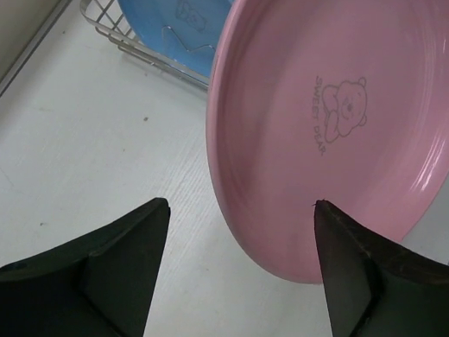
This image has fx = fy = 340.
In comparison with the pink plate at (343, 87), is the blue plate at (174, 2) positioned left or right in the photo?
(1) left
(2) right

(1) left

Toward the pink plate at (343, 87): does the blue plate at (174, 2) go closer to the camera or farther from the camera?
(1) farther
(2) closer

(2) closer

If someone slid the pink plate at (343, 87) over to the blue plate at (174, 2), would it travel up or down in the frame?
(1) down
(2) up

(2) up

